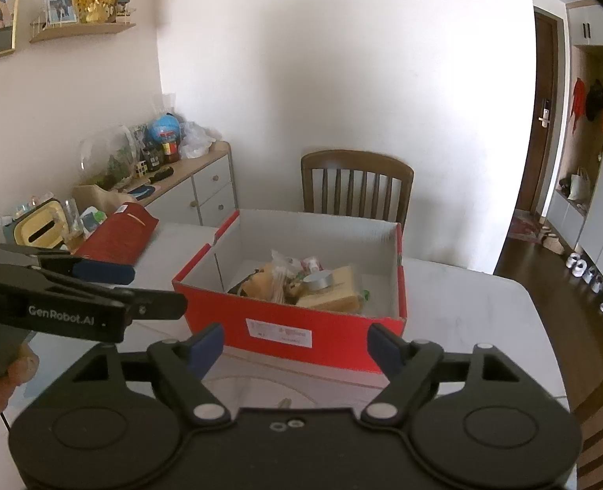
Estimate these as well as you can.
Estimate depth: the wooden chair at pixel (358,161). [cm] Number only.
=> 109.5
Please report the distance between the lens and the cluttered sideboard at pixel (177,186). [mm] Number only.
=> 919
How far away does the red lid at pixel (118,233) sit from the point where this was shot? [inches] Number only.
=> 22.2
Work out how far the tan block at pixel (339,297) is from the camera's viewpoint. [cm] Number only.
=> 34.2
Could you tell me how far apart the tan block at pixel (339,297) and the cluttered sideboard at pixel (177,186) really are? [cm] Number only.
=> 78.6
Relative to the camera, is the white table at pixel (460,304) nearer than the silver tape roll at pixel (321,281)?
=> No
